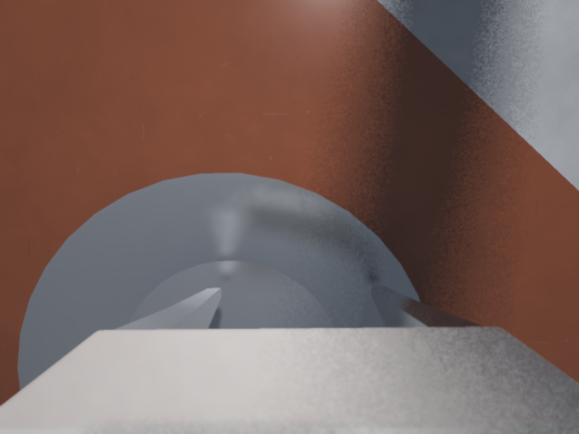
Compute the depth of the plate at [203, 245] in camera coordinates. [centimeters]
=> 14.6 cm.
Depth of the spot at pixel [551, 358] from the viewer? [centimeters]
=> 16.4 cm.
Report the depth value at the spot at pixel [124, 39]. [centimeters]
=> 14.3 cm.
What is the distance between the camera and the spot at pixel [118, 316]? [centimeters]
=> 15.2 cm.
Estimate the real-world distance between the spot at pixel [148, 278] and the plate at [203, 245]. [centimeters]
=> 3.6 cm.
